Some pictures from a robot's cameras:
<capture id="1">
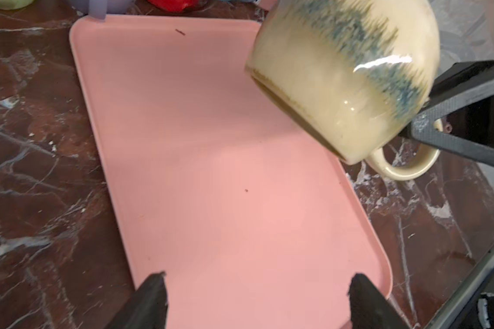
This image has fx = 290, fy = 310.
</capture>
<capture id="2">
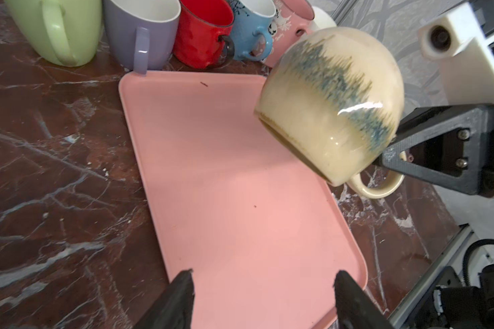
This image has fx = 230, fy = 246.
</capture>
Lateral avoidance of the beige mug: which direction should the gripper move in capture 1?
left
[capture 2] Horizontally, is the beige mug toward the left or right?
right
